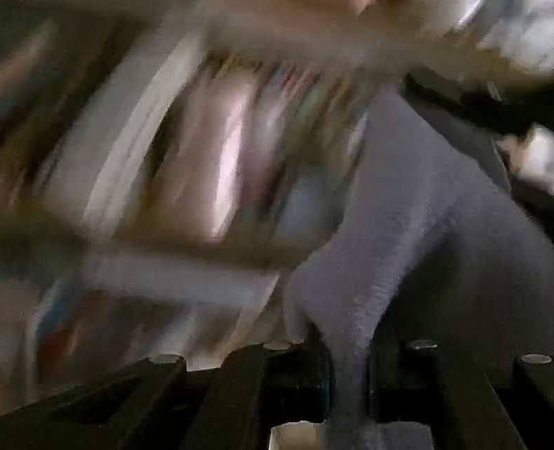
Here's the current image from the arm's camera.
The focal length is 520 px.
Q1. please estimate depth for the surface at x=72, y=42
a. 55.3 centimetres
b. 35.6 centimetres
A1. a

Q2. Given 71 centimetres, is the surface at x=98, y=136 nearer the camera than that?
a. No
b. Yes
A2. b

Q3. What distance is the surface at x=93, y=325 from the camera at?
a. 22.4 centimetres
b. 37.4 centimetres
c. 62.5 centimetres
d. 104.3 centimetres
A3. c

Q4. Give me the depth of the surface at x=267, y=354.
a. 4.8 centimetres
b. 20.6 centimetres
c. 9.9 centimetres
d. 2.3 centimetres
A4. c

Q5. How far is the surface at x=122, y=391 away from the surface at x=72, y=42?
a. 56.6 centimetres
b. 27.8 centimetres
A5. a

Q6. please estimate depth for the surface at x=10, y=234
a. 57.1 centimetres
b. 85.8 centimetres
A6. a

